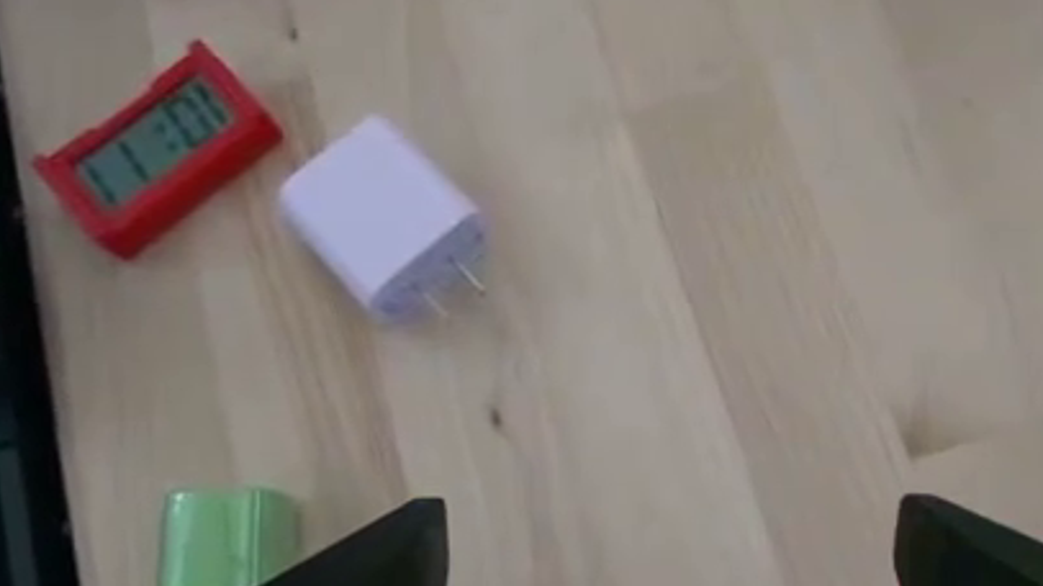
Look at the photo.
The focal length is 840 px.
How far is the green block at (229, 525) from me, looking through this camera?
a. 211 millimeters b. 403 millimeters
a
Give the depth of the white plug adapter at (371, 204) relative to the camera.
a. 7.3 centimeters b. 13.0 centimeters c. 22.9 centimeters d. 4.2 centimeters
c
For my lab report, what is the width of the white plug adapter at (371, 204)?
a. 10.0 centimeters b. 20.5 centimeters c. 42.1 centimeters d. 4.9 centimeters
d
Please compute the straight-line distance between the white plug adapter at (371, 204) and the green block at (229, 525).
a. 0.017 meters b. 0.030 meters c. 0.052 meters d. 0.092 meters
d
